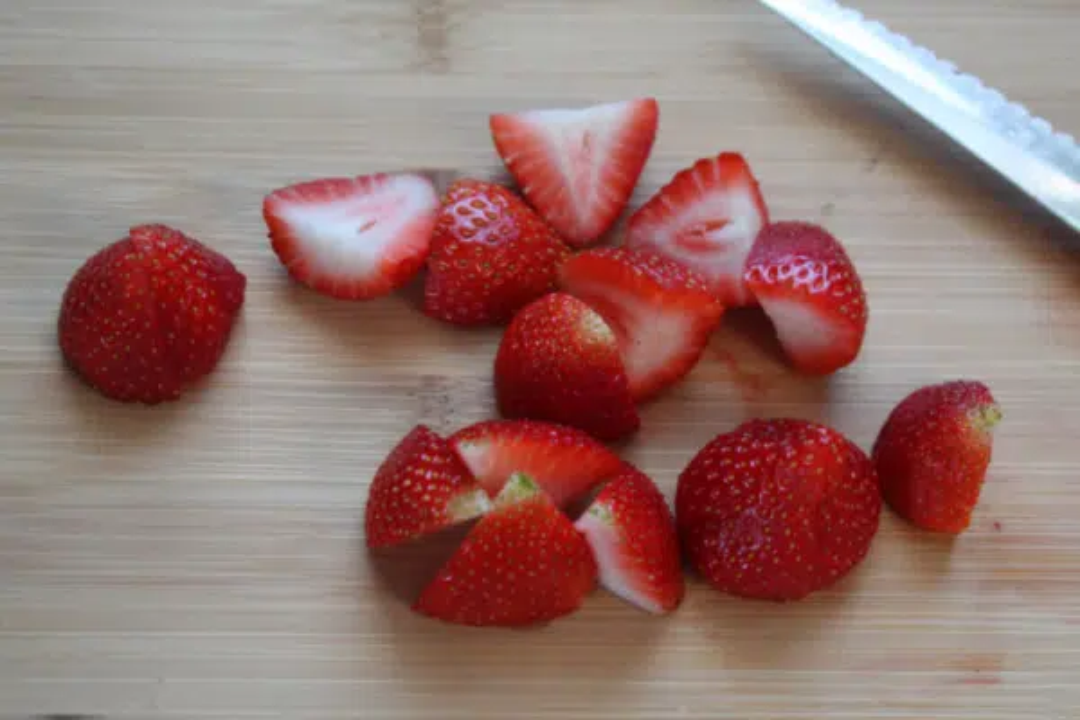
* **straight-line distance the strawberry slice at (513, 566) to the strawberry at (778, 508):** 4.8 cm
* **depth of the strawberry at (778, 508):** 32.9 cm
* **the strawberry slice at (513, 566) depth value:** 32.4 cm
